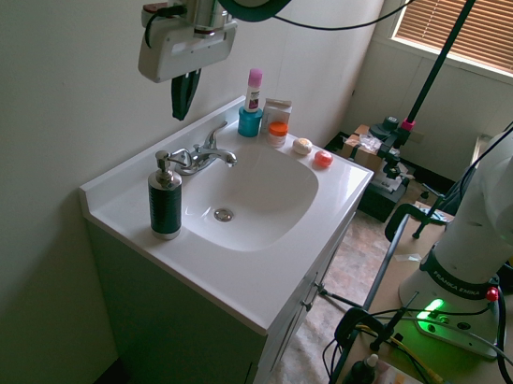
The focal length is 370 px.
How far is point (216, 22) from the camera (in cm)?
53.2
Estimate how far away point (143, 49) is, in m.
0.52
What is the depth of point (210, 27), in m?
0.53
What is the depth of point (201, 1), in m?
0.51
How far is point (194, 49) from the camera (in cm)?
56.2
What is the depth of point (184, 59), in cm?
55.7
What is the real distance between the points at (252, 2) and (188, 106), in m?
0.27
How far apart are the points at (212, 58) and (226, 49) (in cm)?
3.6
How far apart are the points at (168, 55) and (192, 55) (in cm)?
5.7
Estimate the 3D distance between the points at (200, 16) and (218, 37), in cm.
8.8
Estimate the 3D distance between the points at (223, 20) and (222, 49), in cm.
8.9
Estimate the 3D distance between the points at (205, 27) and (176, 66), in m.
0.07
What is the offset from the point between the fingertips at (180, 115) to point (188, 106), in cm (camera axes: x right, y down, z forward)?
1.8, -1.3, -1.4
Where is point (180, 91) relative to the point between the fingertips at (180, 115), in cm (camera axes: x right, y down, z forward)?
0.9, -2.9, -4.7
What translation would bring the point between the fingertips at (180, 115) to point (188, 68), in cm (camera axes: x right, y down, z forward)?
2.9, -5.2, -8.8
